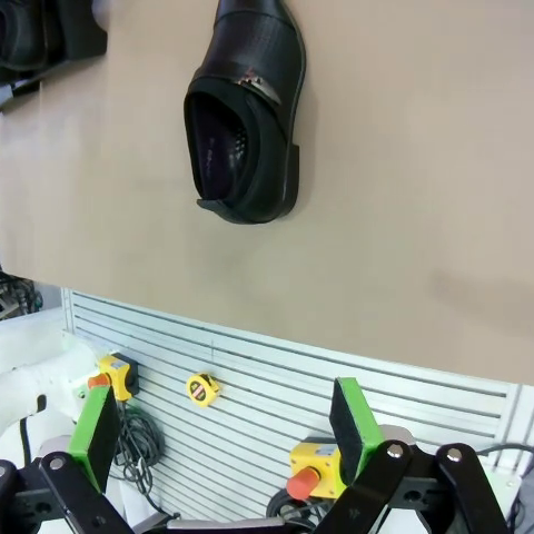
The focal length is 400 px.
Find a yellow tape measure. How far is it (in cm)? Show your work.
Location: (201, 388)
Opposite edges: (190, 377), (212, 399)
Span in the image = √((212 − 190)² + (399 − 377)²) = 31 px
Physical span ≈ 5.7 cm
Distance = focal length × physical span ÷ span in the image = 400 × 5.7 ÷ 31 = 73.5 cm
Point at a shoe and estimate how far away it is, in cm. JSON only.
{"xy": [241, 100], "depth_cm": 31.4}
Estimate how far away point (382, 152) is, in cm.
32.9
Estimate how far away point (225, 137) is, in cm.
35.4
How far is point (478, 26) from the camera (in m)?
0.242
